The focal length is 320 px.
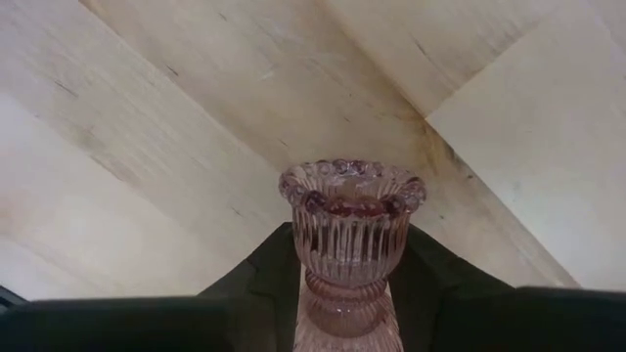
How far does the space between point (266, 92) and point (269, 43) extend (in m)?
0.013

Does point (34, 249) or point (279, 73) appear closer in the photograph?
point (279, 73)

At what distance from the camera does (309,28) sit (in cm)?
8.4

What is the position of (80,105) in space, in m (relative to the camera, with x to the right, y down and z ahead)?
(-0.075, -0.024, 0.102)

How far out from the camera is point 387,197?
8.7 centimetres

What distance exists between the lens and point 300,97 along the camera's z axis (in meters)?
0.093

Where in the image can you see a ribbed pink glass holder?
[349, 227]

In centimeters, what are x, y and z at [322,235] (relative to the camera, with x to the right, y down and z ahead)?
(0.3, 1.5, 8.1)

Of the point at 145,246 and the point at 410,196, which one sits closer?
the point at 410,196

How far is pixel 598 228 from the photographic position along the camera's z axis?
3.90 inches

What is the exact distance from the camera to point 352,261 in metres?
0.082

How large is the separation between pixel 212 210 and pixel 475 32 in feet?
0.320

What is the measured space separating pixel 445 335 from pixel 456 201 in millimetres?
50

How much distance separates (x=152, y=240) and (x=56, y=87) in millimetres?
62

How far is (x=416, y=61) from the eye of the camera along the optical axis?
0.084 m

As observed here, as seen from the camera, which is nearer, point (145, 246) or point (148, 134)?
point (148, 134)

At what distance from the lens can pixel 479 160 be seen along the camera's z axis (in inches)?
3.71

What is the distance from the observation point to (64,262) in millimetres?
137
